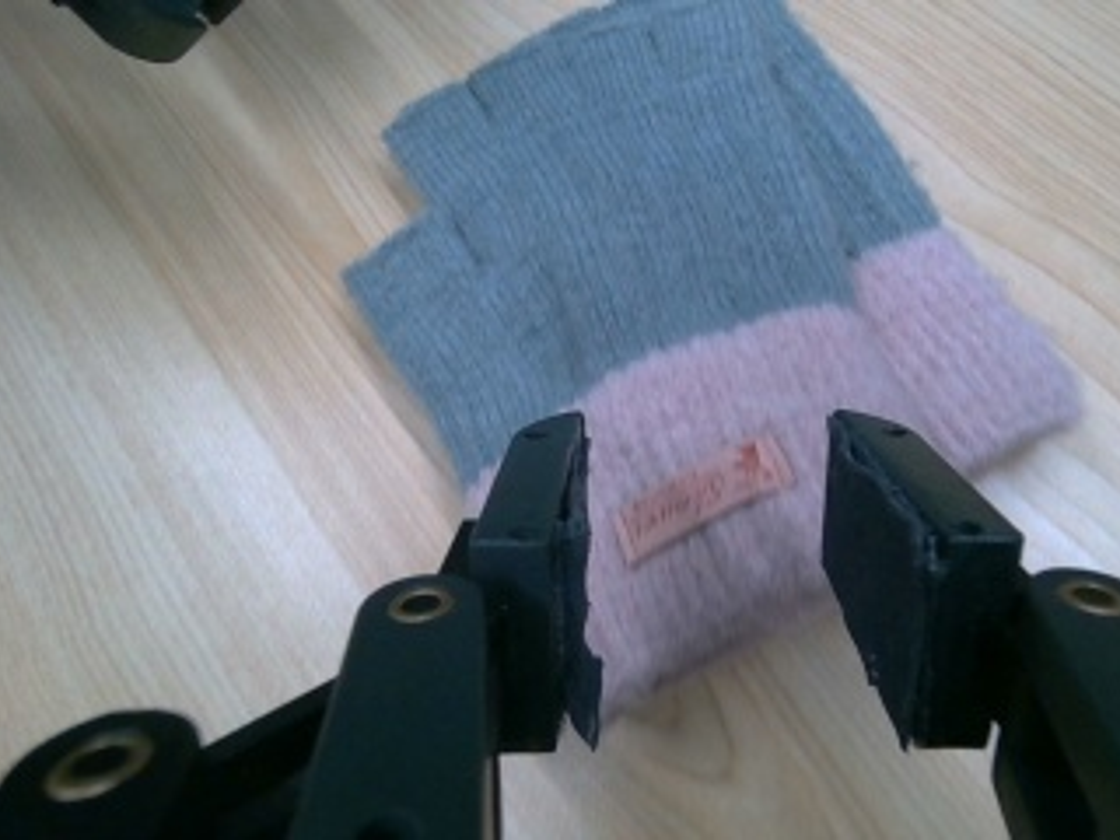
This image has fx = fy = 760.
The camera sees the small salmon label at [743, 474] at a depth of one hundred thirty-five millimetres.
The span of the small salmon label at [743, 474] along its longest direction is thirty-two millimetres.
